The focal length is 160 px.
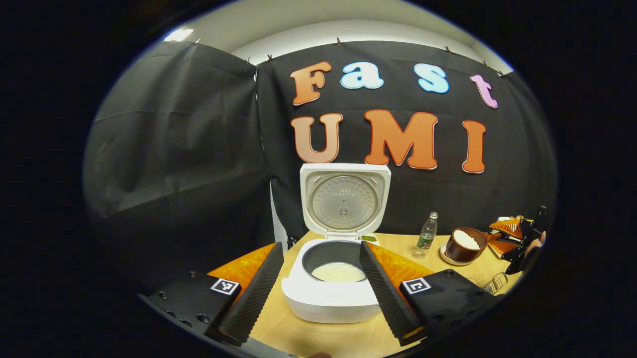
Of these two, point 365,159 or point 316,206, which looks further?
point 365,159

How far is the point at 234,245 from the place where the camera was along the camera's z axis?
0.771 metres

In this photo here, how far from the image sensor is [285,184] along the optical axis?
110.3cm

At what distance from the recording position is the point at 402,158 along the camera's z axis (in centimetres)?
66.1

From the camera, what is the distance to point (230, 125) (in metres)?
0.754

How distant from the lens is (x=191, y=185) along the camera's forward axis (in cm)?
53.4

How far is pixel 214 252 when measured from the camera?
62.1 cm

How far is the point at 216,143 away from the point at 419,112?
3.318 ft

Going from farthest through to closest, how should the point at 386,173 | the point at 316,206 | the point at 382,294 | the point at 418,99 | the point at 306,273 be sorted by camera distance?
the point at 418,99 → the point at 316,206 → the point at 386,173 → the point at 306,273 → the point at 382,294

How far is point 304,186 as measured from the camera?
42.9 cm

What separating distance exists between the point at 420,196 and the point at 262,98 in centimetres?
121.0

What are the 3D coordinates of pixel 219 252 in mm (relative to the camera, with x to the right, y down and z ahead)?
(-527, 434, 654)

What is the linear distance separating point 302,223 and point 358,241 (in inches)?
29.20

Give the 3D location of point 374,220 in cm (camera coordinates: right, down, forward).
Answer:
(17.1, 13.3, 43.7)

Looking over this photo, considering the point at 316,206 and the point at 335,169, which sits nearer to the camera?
the point at 335,169

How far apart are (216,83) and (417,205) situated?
1.325 meters

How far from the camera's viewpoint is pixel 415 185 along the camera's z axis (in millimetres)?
652

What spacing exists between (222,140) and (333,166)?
25.82 inches

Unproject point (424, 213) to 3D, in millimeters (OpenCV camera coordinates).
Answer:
(530, 180, 644)

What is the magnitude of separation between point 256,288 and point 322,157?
2.769 ft

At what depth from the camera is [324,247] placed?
0.460 m

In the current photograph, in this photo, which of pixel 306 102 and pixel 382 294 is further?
pixel 306 102

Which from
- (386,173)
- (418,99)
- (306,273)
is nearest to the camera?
(306,273)
